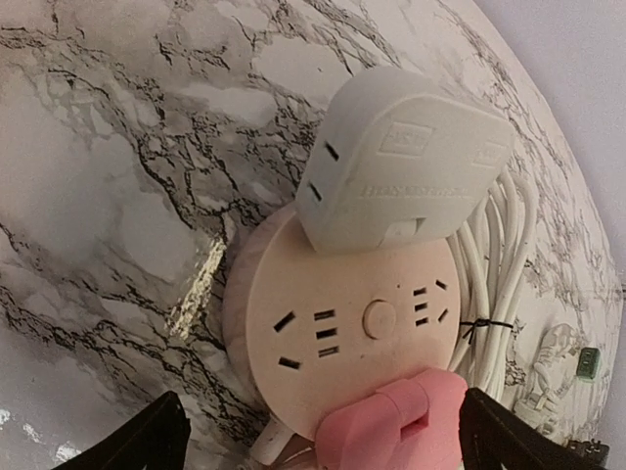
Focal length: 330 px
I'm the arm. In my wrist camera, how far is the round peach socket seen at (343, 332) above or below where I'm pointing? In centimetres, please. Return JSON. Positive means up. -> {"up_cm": 1.4}
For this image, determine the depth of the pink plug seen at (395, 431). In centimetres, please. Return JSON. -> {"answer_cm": 9.7}
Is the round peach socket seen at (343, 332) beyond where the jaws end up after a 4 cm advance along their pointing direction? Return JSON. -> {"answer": false}
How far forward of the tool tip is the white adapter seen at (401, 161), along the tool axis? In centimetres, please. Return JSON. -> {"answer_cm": 2.4}
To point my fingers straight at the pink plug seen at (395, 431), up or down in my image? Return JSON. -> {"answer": "down"}
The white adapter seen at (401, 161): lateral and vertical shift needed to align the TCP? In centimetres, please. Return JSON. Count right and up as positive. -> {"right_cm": 2.1, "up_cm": 7.1}
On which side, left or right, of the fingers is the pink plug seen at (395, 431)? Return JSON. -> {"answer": "right"}
